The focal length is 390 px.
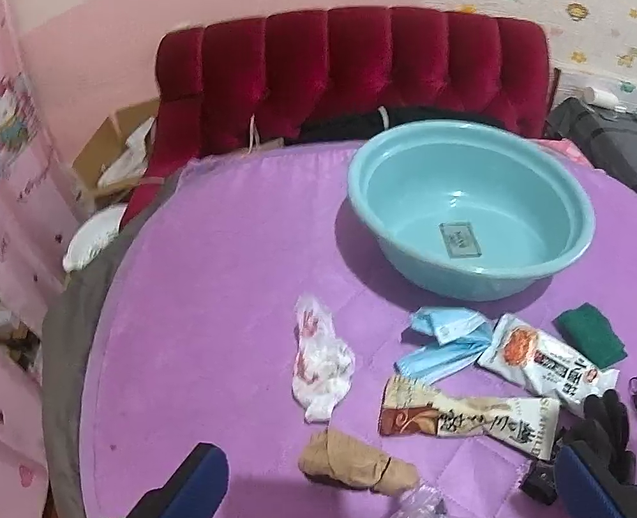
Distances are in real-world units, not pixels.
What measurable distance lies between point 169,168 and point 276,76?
1.306ft

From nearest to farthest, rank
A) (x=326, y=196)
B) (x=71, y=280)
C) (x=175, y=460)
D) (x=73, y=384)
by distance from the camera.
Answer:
(x=175, y=460), (x=73, y=384), (x=71, y=280), (x=326, y=196)

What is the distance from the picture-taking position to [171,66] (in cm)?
102.9

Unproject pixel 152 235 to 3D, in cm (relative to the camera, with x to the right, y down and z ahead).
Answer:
(-22.6, -3.9, 50.0)

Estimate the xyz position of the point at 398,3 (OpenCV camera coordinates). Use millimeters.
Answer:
(206, -835, 1052)

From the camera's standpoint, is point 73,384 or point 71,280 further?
point 71,280

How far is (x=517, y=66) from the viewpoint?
1.03m

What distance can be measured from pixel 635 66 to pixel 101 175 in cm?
202.1

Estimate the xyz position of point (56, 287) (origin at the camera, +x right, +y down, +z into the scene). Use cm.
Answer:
(-96.1, 5.0, 119.8)

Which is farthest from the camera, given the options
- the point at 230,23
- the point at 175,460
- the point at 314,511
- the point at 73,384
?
the point at 230,23

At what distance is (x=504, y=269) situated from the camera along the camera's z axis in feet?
0.98

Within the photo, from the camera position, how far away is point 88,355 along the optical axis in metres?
0.38

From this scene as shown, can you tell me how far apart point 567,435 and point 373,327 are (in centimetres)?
21.6

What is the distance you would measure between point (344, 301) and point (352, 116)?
2.728ft

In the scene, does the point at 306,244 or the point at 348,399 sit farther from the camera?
the point at 306,244

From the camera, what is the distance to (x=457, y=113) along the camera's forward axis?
3.551ft

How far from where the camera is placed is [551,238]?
399 millimetres

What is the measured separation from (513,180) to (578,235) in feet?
0.49

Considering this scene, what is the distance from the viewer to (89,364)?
1.217 feet

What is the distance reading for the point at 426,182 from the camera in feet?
1.62

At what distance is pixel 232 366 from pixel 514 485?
28.2 centimetres

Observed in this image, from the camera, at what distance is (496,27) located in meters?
1.00

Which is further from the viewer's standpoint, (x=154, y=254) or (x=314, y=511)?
(x=154, y=254)
